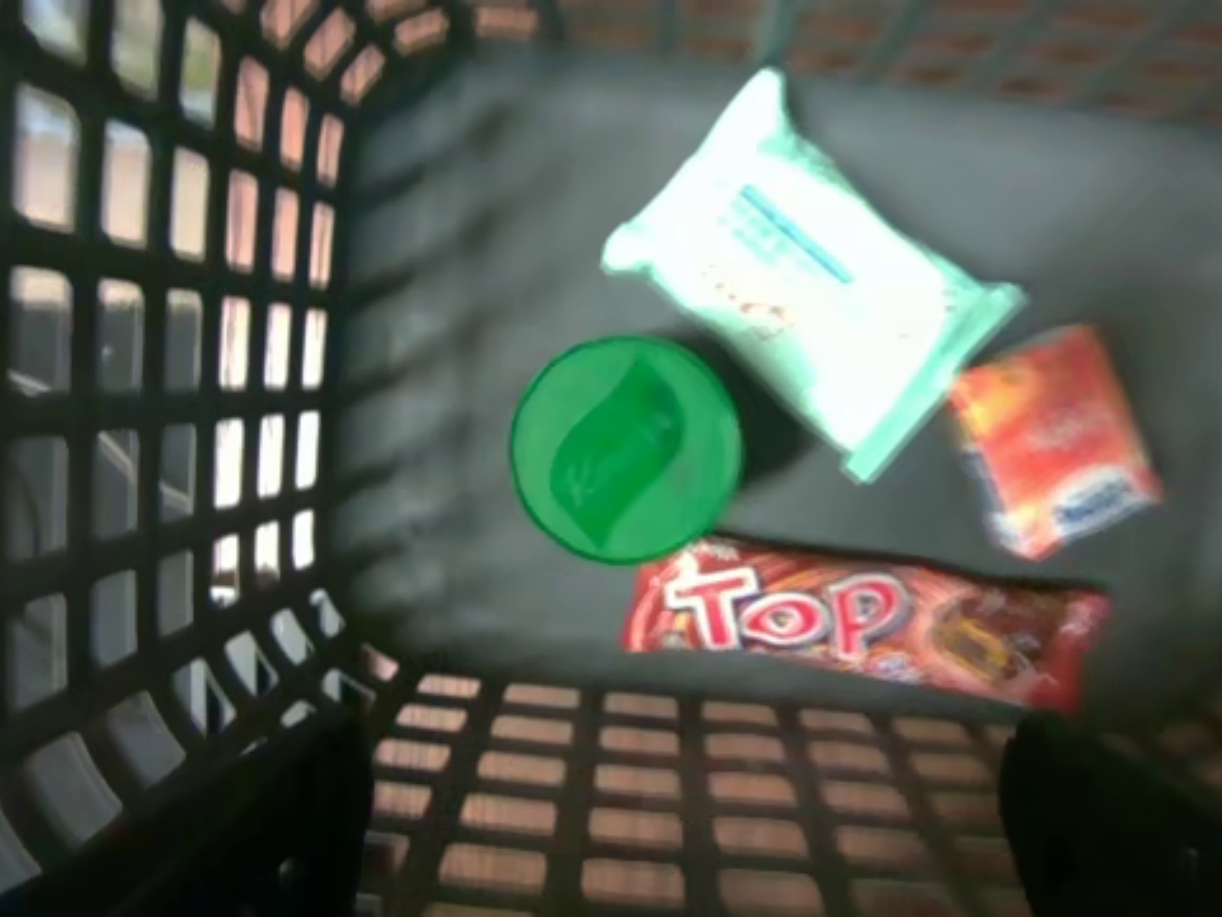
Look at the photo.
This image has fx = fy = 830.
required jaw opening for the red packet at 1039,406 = 5.9 centimeters.
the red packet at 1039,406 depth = 29.6 centimeters.
